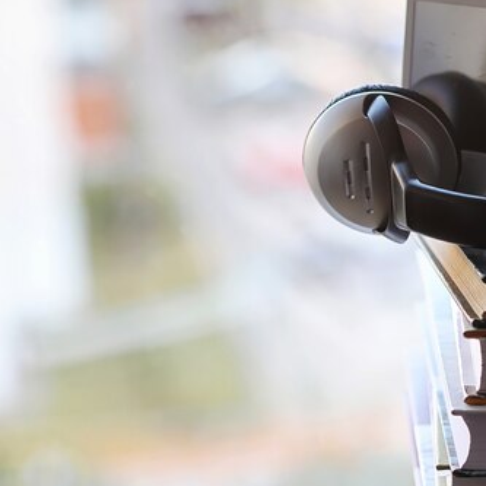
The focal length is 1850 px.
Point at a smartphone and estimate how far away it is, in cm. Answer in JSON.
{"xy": [470, 54], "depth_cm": 85.5}
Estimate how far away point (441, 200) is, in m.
0.768
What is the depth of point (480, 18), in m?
0.850
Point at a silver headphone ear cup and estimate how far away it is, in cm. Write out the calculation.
Pixel: (374, 153)
Edge pixels: (310, 186), (445, 118)
Size in the image = √((445 - 310)² + (186 - 118)²) = 151 px
Real size ≈ 6.8 cm
Distance from the camera = focal length × real size / size in the image = 1850 × 6.8 / 151 = 83.3 cm
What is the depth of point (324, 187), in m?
0.836
